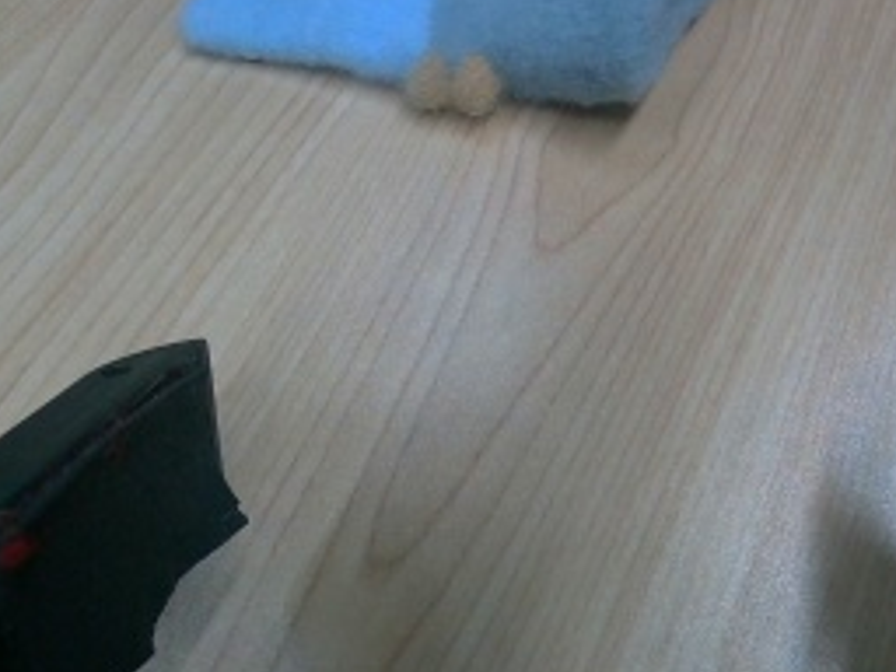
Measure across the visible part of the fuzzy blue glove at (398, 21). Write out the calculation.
Actual span: about 10.7 cm
Edge pixels: (183, 21), (691, 21)
Apparent span = 691 - 183 = 508 px
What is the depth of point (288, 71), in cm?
15.9
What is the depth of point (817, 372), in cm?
11.6
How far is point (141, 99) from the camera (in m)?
0.159
